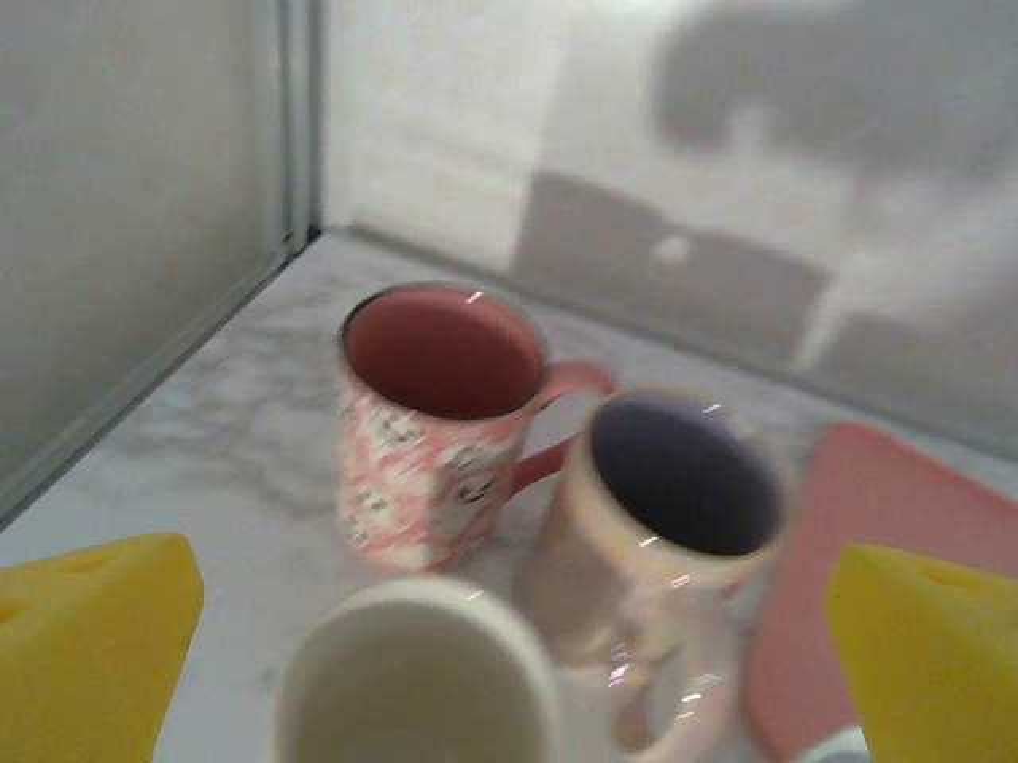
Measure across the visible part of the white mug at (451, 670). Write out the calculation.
True span ~ 7.8 cm
Opposite edges: (283, 670), (552, 670)
Span in the image = 552 - 283 = 269 px
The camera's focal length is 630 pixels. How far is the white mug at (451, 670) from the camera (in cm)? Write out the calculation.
Depth = focal length * true span / span in the image = 630 * 7.8 / 269 = 18.3 cm
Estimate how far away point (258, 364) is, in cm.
39.4
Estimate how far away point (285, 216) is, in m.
0.529
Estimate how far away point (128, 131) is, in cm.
34.0
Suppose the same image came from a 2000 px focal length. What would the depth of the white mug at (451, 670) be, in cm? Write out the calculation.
Depth = focal length * true span / span in the image = 2000 * 7.8 / 269 = 58.0 cm
